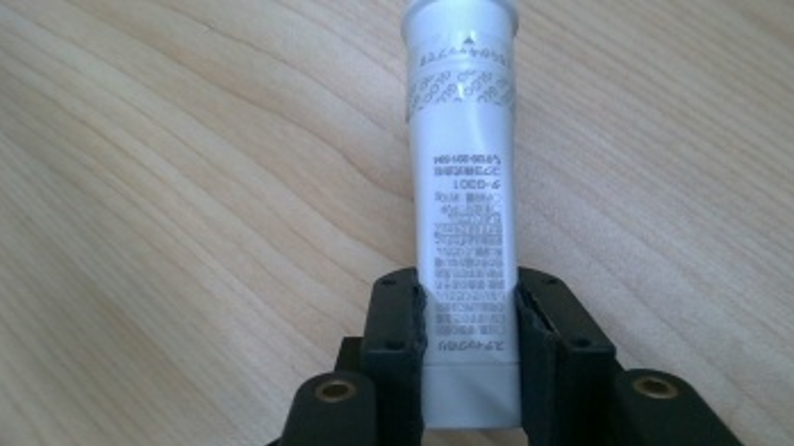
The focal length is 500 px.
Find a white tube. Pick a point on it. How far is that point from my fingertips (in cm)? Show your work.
Where the fingertips would meet: at (461, 301), depth ~ 11.2 cm
White tube: at (458, 30), depth ~ 8.8 cm
Ahead = object depth - fingertip depth = 8.8 - 11.2 = -2.4 cm
Right of the fingertips ~ -0.2 cm
Down from the fingertips ~ -5.0 cm
Distance = sqrt(ahead**2 + right**2 + down**2) = sqrt((-2.4)**2 + (-0.2)**2 + (-5.0)**2) = 5.5 cm
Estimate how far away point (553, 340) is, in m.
0.074
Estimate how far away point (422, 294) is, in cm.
8.9
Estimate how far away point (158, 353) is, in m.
0.125
